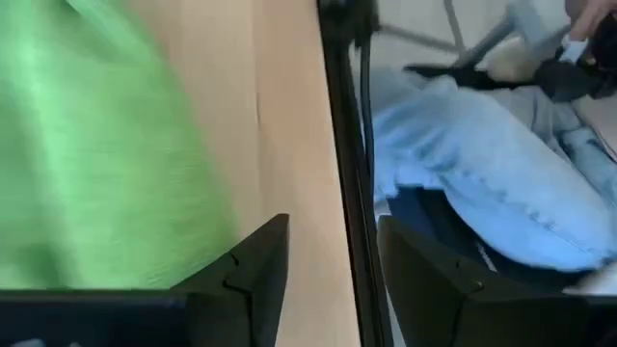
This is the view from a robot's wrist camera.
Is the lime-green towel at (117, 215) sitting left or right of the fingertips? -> left
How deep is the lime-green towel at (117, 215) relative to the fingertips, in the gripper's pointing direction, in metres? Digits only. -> 0.025
